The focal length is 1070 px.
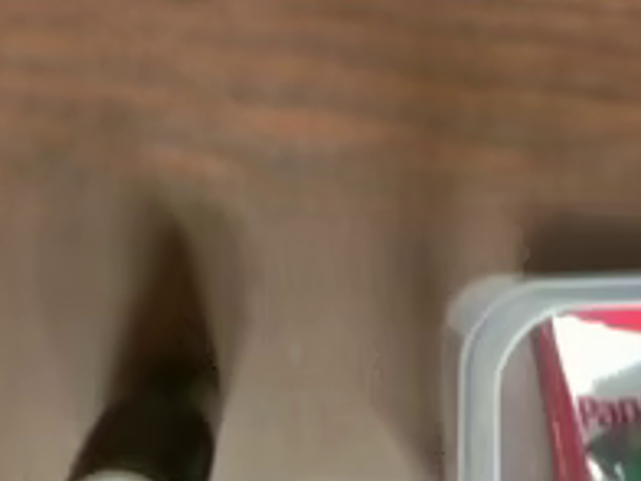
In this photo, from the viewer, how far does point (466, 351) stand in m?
0.33

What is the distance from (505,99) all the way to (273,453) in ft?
0.42

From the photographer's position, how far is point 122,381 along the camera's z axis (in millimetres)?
323

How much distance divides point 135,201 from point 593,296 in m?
0.14

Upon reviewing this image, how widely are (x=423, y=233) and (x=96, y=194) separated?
0.10 meters

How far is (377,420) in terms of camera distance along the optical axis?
0.33 meters

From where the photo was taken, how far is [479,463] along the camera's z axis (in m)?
0.33

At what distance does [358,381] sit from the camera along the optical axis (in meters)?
0.33

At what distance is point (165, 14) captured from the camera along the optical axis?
0.32m

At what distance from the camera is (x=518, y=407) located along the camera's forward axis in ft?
1.07

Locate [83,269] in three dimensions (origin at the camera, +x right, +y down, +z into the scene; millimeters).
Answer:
(-72, 9, 320)

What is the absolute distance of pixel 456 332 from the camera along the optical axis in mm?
327

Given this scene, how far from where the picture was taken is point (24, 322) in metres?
0.32

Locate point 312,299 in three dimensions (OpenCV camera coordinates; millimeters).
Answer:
(-3, 17, 325)

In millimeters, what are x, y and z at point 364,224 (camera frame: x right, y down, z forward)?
(13, -5, 324)
